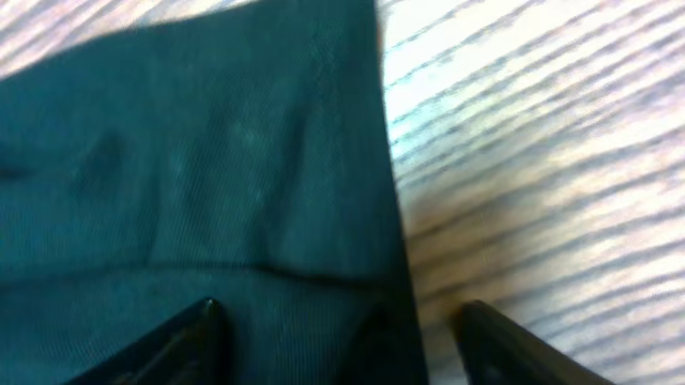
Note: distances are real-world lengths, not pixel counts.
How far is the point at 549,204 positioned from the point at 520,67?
0.040m

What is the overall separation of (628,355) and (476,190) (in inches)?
2.34

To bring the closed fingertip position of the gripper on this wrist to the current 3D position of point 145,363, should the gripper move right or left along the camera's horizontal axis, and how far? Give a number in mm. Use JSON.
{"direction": "left", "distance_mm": 34}

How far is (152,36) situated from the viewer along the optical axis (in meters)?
0.112

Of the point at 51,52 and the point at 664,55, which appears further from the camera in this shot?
the point at 51,52

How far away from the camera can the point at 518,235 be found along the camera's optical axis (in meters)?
0.097

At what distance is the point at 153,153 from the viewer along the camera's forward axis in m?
0.111

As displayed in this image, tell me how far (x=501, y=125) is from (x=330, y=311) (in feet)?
0.241

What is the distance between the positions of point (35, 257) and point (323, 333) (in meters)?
0.100

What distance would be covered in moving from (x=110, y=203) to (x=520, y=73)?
13.2 cm

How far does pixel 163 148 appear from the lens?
0.362ft

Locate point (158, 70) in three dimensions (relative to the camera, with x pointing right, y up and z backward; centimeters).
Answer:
(-5.8, 3.9, -11.0)

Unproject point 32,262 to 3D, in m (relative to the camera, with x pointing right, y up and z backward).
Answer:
(-0.103, -0.024, -0.115)

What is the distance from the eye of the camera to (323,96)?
10.4 centimetres

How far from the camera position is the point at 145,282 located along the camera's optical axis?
4.37 inches

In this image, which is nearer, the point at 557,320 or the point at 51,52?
the point at 557,320

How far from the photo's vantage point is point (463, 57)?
100mm

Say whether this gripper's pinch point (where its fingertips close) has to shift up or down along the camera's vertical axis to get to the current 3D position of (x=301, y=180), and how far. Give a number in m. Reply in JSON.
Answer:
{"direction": "up", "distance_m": 0.038}

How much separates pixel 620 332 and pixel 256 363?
0.103 metres

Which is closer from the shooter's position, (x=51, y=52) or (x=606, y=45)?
(x=606, y=45)

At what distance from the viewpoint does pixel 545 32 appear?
0.319 ft

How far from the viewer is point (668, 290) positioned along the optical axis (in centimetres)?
9.2

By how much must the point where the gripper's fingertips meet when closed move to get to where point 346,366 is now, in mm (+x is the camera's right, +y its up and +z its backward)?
(2, -17, -7)

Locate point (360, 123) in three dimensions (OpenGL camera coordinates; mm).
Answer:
(6, 20, -103)

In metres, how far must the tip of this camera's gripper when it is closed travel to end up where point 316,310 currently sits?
0.011
